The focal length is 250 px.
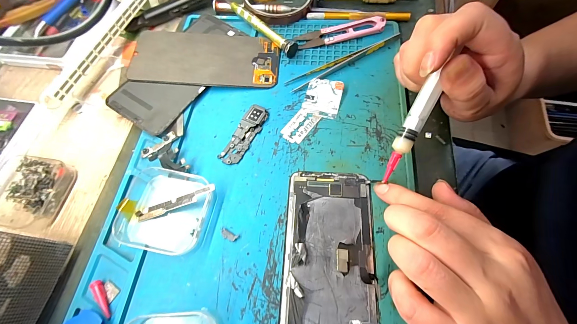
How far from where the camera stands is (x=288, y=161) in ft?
0.728

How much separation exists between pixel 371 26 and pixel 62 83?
319 millimetres

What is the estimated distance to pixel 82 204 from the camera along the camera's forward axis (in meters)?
0.221

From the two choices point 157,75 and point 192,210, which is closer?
point 192,210

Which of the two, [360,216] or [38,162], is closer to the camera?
[360,216]

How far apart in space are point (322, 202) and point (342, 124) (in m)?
0.078

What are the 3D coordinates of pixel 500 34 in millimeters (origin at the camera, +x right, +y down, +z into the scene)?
(129, -78, 152)

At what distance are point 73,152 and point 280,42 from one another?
0.233 m

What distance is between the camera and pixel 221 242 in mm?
196

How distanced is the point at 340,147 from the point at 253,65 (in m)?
0.128

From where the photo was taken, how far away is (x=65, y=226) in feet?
0.697

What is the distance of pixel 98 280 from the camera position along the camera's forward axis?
0.184 m

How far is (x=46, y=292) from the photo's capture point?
0.588ft

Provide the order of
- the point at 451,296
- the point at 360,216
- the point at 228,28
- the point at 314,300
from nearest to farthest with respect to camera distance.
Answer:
1. the point at 451,296
2. the point at 314,300
3. the point at 360,216
4. the point at 228,28

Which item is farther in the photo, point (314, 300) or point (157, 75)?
point (157, 75)

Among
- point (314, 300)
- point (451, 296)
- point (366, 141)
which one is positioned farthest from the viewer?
point (366, 141)

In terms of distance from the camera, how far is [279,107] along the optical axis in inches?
9.71

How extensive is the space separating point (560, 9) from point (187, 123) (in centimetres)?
153.4

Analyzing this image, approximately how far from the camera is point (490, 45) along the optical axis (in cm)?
15.8

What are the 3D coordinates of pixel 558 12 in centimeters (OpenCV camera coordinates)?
(109.7, -60.7, 101.5)

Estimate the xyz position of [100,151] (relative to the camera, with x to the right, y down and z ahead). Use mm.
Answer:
(-183, -10, 243)

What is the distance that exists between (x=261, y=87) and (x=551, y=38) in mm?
310

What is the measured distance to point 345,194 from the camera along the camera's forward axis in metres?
0.204
